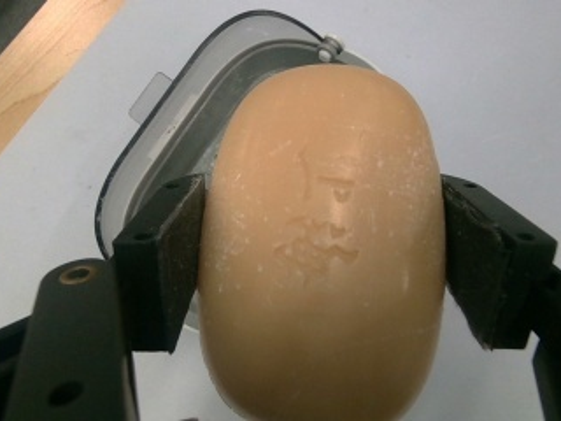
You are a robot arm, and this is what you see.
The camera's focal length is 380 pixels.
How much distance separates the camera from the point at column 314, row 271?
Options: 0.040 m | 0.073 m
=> 0.073 m
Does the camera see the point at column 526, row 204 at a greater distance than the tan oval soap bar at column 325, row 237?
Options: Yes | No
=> Yes
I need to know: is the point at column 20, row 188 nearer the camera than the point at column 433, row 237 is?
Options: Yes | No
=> No
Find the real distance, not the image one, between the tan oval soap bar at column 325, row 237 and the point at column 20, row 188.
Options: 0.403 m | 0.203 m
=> 0.203 m
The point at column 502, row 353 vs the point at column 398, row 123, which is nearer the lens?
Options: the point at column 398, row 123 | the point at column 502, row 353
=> the point at column 398, row 123
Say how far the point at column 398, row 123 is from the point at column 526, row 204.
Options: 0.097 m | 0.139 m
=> 0.139 m
